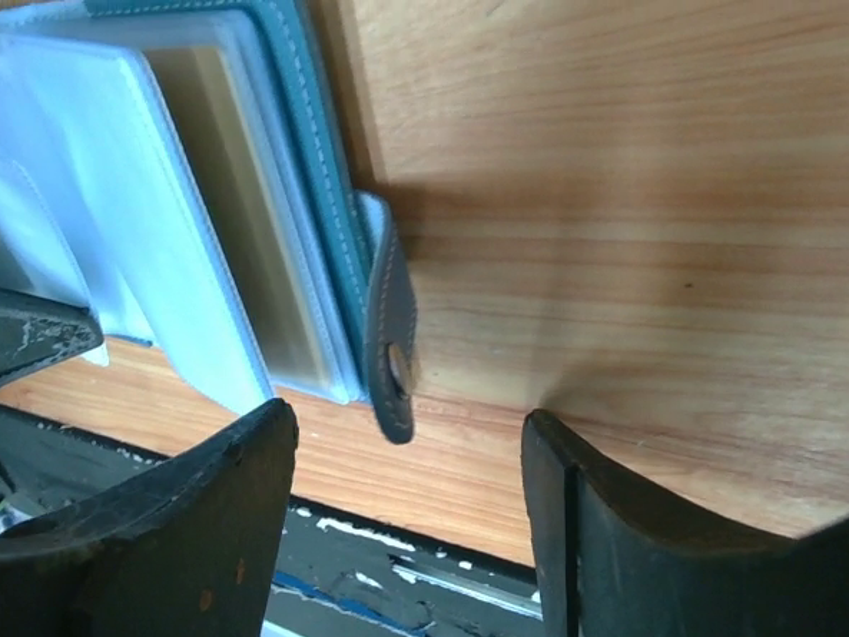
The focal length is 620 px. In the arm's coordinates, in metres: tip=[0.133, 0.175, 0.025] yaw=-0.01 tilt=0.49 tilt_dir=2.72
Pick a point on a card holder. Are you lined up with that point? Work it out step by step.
Card holder: pixel (317, 272)
Going straight down, the gripper lands at: (431, 378)
Gap right in the picture ≈ -0.022 m
Gap up in the picture ≈ 0.034 m
Picture right, in the arm's axes = (cos(yaw), sin(yaw)) = (cos(-0.01), sin(-0.01)) = (1.000, -0.010)
Picture up, in the arm's axes = (-sin(yaw), cos(yaw)) = (0.010, 1.000)
Move = gap right * picture right + gap up * picture up = -0.022 * (1.000, -0.010) + 0.034 * (0.010, 1.000) = (-0.022, 0.034) m
Goal = tip + move = (0.133, 0.175) + (-0.022, 0.034) = (0.111, 0.209) m
Distance to move = sqrt((-0.022)^2 + 0.034^2) = 0.040 m
Lined up (within 0.02 m)? 0.040 >= 0.02, so no
